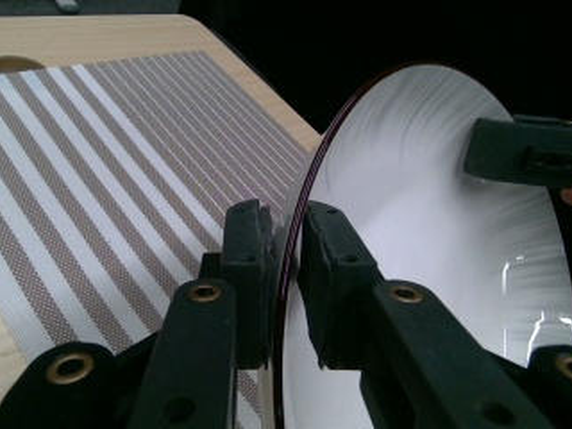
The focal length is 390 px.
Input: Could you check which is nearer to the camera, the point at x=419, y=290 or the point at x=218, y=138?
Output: The point at x=419, y=290
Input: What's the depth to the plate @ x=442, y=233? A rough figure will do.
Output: ~19 centimeters
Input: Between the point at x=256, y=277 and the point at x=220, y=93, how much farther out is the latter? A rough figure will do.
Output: ~33 centimeters
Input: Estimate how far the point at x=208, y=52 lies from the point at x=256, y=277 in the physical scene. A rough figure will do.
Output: ~43 centimeters
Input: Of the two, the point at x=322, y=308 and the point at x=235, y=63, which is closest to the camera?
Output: The point at x=322, y=308
